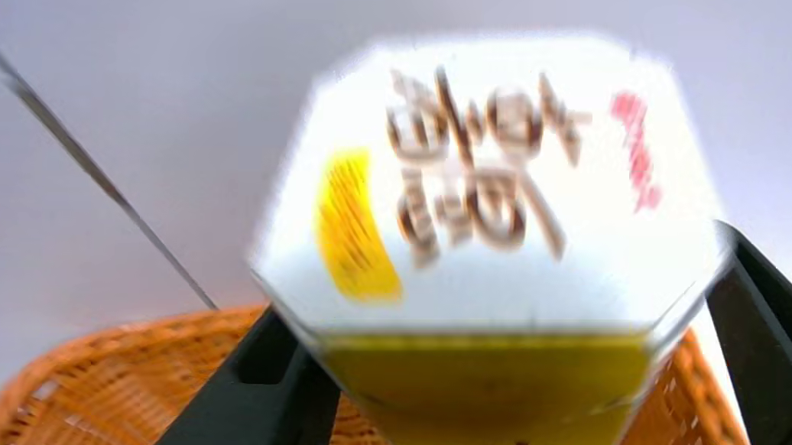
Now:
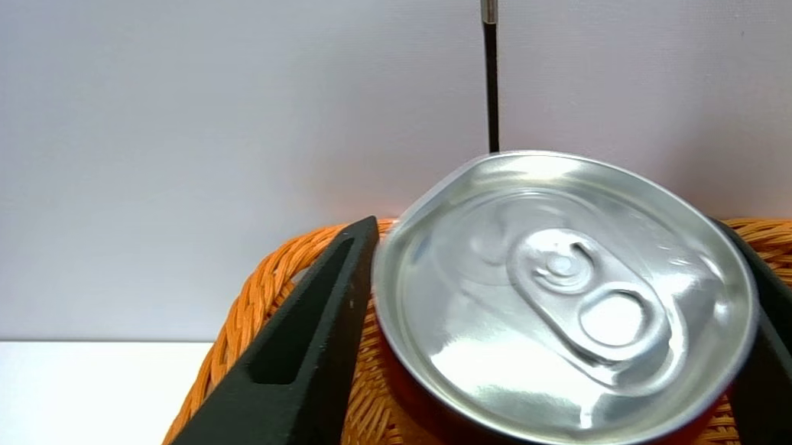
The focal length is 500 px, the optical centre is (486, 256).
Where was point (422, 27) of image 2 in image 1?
[71, 199]
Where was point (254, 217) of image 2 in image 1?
[9, 339]
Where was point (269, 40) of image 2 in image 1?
out of view
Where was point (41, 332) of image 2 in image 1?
out of view
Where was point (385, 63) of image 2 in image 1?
[56, 225]
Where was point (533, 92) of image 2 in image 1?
[189, 227]
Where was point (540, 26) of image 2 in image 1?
[166, 187]
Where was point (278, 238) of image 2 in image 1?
[41, 350]
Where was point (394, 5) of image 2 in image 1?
[39, 189]
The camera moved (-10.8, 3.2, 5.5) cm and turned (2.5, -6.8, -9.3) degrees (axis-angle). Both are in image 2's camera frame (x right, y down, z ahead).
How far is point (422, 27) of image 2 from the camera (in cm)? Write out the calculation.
Same point in image 1: (71, 199)
Lens distortion: small
Without the rotation = (71, 199) rotated by (-2.5, 6.8, 9.3) degrees = (176, 169)
Shift in x = 176 − 422 = -246 px
Pixels from centre = 176 − 486 = -310 px
Depth = (focal length × move right − pixels from centre × move ahead) ÷ shift = (500 × (-10.8) − (-310) × 5.5) ÷ (-246) = (-5400 − (-1705)) ÷ (-246) = -3695 ÷ (-246) = 15.0 cm
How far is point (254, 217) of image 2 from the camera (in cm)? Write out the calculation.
Same point in image 1: (9, 339)
Lens distortion: small
Without the rotation = (9, 339) rotated by (-2.5, 6.8, 9.3) degrees = (101, 286)
Shift in x = 101 − 254 = -153 px
Pixels from centre = 101 − 486 = -385 px
Depth = (focal length × move right − pixels from centre × move ahead) ÷ shift = (500 × (-10.8) − (-385) × 5.5) ÷ (-153) = (-5400 − (-2117.5)) ÷ (-153) = -3282.5 ÷ (-153) = 21.5 cm
